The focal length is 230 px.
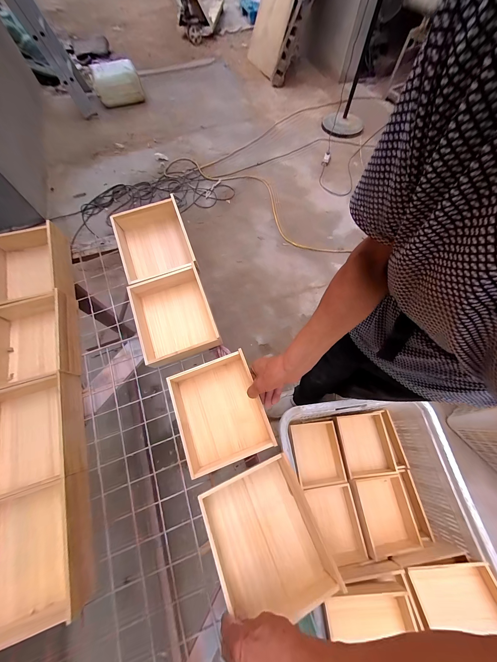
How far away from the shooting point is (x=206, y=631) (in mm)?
428

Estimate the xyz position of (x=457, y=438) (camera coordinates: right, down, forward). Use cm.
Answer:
(116.4, 60.1, 125.9)

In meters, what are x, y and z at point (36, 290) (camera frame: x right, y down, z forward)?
(-0.666, -0.127, 0.708)

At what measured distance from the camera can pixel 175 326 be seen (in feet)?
2.085

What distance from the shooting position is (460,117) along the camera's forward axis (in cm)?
14.7

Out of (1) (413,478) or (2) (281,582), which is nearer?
(2) (281,582)

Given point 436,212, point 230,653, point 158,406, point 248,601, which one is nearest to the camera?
point 436,212

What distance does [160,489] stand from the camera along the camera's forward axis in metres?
0.510

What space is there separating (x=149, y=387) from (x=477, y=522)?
1.104 metres

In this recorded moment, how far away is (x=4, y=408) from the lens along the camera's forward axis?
54.2 cm

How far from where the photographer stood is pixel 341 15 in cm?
164.1

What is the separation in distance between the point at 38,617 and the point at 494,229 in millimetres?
843

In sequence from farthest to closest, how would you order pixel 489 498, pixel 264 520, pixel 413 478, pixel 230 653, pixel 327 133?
pixel 327 133 > pixel 489 498 > pixel 413 478 > pixel 264 520 > pixel 230 653

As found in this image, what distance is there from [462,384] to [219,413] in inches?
19.43

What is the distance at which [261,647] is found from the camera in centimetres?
29.2

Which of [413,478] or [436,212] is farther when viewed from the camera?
[413,478]

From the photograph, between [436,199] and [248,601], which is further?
[248,601]

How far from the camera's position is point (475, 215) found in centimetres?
17.9

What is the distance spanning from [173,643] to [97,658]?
13.8cm

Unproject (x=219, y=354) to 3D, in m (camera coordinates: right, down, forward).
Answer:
(-0.080, 0.065, 0.627)

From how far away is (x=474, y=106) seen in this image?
0.464 feet

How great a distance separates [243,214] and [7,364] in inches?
64.66

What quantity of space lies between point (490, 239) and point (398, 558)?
106.2 centimetres
